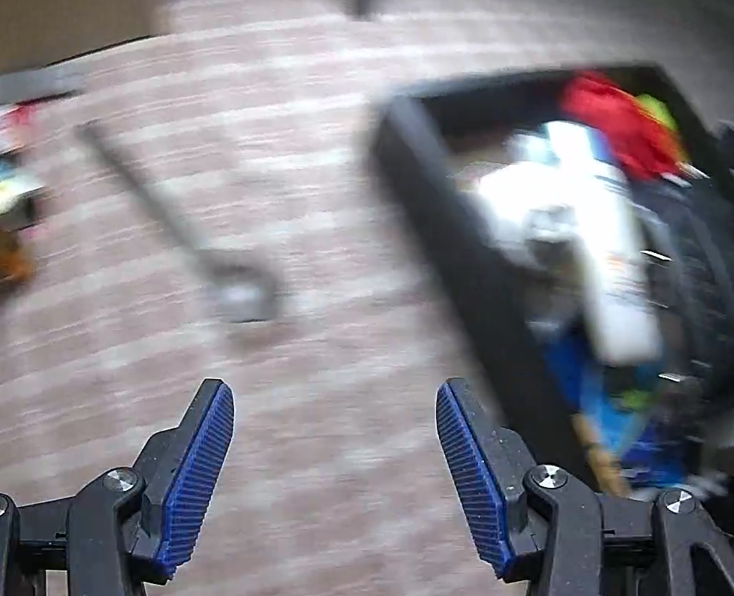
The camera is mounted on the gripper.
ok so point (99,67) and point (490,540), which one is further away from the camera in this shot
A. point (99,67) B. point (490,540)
A
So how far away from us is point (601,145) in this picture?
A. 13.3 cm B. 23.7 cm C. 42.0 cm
B
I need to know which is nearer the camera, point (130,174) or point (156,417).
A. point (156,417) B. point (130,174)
A
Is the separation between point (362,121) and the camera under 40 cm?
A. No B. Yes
B
